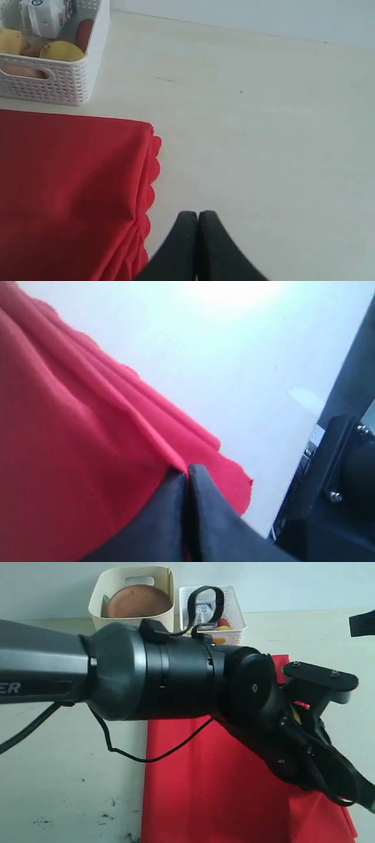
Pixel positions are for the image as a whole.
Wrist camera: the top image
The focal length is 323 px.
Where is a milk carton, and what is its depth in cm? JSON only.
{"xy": [47, 14], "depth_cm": 44.4}
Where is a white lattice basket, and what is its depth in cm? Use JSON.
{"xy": [46, 82], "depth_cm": 40.3}
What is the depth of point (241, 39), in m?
0.587
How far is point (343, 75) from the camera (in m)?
0.573
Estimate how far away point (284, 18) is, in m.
0.563
